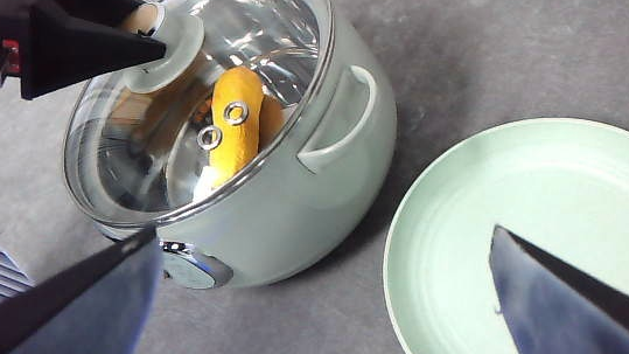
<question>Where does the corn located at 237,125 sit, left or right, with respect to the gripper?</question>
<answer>left</answer>
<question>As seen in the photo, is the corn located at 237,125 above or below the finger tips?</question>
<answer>above</answer>
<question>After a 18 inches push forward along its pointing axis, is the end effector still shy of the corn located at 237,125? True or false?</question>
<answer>false</answer>
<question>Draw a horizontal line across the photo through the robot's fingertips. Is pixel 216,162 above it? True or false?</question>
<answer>true</answer>
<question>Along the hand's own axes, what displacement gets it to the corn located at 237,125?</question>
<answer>left 2.7 inches, down 2.6 inches, forward 10.4 inches</answer>
